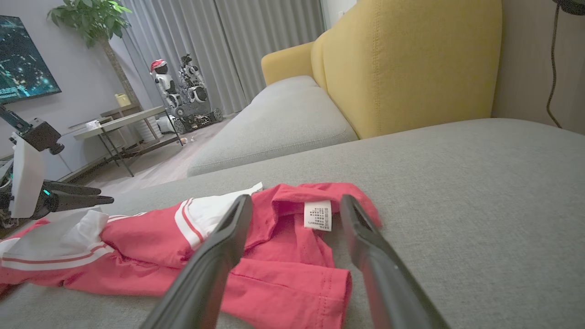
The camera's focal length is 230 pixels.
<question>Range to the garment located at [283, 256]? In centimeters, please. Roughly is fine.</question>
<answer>That's 22 centimeters.</answer>
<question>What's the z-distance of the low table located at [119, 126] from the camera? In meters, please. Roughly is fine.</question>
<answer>The depth is 1.81 meters.</answer>
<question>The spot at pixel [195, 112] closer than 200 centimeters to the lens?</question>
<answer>no</answer>
